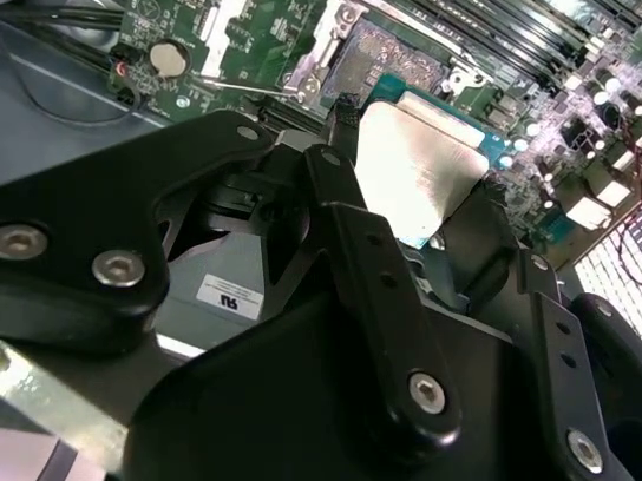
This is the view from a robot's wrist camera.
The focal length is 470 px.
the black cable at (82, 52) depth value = 28.4 centimetres
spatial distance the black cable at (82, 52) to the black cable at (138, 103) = 4.9 centimetres
